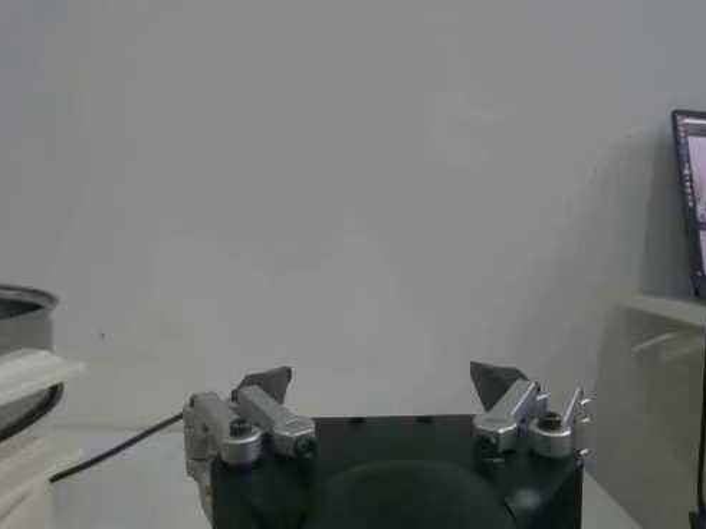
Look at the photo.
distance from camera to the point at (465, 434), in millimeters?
157 millimeters
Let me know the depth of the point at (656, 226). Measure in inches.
23.9 inches
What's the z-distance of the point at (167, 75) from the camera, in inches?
24.0 inches
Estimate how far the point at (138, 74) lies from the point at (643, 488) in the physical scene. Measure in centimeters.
87.0 centimeters
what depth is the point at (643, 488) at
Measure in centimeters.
62.9 centimeters
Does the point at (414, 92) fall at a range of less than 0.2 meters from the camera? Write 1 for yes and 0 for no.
0
